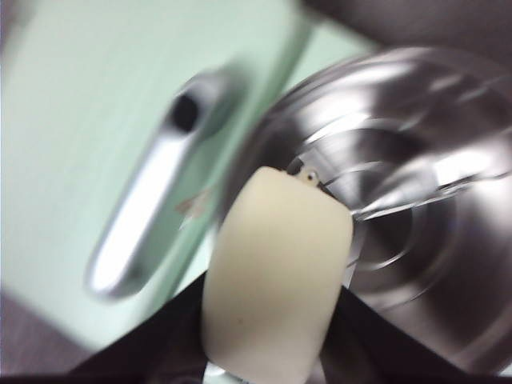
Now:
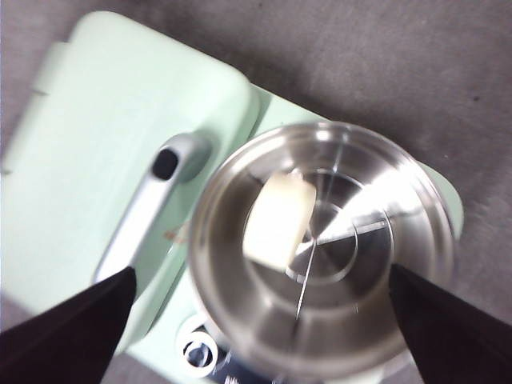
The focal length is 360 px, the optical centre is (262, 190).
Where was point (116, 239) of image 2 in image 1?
[120, 213]
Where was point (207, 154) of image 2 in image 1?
[235, 100]
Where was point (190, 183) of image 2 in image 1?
[214, 140]
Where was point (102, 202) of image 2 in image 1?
[99, 162]
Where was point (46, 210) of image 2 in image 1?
[29, 169]
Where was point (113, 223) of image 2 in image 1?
[114, 189]
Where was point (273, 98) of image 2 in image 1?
[320, 27]
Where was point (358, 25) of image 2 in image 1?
out of view
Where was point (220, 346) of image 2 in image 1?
hidden
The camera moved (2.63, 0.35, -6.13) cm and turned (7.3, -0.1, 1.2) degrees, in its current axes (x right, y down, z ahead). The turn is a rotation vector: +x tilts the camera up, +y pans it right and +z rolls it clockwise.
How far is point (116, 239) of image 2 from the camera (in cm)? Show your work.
Same point in image 1: (120, 213)
Lens distortion: small
With the camera's turn undone = (120, 213) rotated by (-7.3, 0.1, -1.2) degrees = (119, 263)
Parallax in y = 263 − 239 = 24 px
Pixels from centre = 263 − 190 = 73 px
Depth = (focal length × move down − pixels from centre × move ahead) ÷ parallax = (360 × 0.35 − 73 × (-6.13)) ÷ 24 = (126 − (-447.49)) ÷ 24 = 573.49 ÷ 24 = 23.9 cm
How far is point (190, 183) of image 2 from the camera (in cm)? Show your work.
Same point in image 1: (214, 140)
Lens distortion: small
With the camera's turn undone = (214, 140) rotated by (-7.3, 0.1, -1.2) degrees = (215, 187)
Parallax in x = 215 − 190 = 25 px
Pixels from centre = 215 − 262 = -47 px
Depth = (focal length × move right − pixels from centre × move ahead) ÷ parallax = (360 × 2.63 − (-47) × (-6.13)) ÷ 25 = (946.8 − 288.11) ÷ 25 = 658.69 ÷ 25 = 26.3 cm
